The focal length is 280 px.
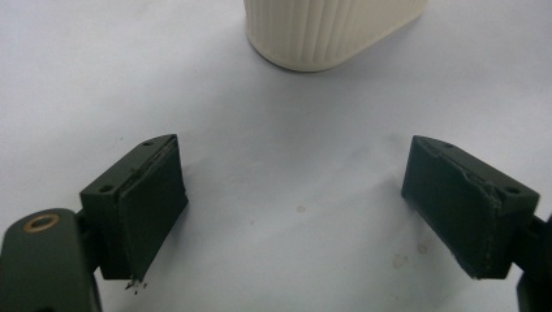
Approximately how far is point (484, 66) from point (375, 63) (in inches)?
2.02

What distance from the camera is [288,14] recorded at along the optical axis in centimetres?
10.3

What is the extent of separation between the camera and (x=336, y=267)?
9.5cm

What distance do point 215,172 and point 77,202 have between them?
0.167ft

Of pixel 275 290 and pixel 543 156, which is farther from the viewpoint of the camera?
pixel 543 156

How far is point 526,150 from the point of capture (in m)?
0.113

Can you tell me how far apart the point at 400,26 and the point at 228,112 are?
0.095 m

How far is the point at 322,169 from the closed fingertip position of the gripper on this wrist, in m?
0.010

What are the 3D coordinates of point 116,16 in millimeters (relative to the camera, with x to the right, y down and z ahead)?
(-80, -70, 140)

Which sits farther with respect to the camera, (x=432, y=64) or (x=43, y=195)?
(x=432, y=64)

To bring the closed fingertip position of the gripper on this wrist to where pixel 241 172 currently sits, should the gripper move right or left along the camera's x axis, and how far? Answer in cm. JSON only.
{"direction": "left", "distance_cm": 2.3}

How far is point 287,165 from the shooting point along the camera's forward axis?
0.358ft

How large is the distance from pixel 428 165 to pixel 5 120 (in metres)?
0.160

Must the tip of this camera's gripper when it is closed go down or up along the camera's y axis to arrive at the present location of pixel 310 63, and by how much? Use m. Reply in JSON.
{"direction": "up", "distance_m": 0.048}

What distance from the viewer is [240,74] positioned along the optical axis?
0.127 meters

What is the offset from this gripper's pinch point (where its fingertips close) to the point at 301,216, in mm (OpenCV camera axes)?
(-1, 14, -12)

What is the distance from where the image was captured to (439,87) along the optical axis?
0.125m

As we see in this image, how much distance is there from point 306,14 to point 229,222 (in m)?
0.080

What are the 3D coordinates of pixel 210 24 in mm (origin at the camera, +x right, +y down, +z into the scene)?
(-33, -66, 139)

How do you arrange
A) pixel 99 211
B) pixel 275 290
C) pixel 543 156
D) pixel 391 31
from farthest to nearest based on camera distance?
pixel 391 31, pixel 543 156, pixel 275 290, pixel 99 211

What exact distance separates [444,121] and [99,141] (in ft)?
0.466

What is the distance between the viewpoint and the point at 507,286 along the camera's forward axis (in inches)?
3.48

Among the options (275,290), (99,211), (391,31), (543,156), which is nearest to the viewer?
(99,211)

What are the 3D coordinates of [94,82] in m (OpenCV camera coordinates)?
(-0.080, -0.033, 0.124)

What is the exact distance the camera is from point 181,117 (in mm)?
117

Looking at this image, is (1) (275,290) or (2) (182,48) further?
(2) (182,48)

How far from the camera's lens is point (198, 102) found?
120 mm
